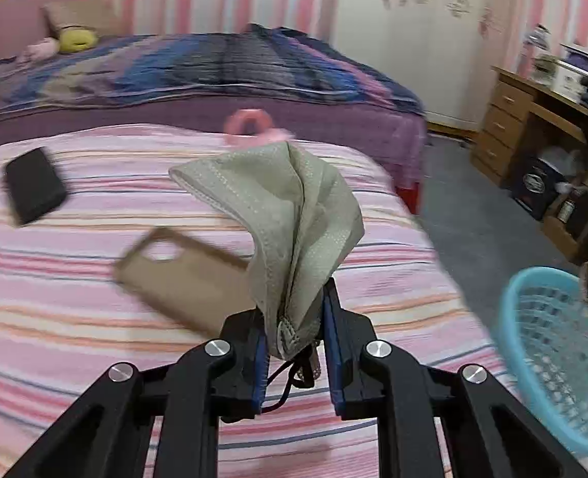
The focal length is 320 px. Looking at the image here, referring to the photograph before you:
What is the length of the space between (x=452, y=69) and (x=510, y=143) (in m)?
0.900

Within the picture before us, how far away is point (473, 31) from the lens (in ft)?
6.019

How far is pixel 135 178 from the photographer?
34.1 centimetres

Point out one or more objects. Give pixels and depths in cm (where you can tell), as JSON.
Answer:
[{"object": "black phone", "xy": [34, 190], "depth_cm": 28.2}, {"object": "striped bed", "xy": [16, 321]}, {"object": "basket", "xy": [568, 357]}, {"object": "grey-green face mask", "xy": [292, 213]}, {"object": "tan phone case", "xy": [185, 280], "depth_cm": 24.5}]

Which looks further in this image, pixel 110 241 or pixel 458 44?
pixel 458 44

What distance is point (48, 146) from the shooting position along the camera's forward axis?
1.197 feet

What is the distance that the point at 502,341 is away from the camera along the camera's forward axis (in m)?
0.220

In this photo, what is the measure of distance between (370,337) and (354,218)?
0.153ft

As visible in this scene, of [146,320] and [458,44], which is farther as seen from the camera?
[458,44]

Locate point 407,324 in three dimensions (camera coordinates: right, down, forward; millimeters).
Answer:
(90, 70, 235)

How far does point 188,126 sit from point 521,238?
1.552 meters

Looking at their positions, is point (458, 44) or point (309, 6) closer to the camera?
point (458, 44)

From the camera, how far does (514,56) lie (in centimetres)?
181.4

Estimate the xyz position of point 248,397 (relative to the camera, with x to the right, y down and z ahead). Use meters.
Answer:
(-0.010, 0.037, 0.066)

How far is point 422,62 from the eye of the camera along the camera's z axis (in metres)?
2.002

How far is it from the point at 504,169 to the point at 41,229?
2177 millimetres

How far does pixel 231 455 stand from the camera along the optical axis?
0.148 m

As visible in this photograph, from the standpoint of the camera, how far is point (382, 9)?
173.1cm
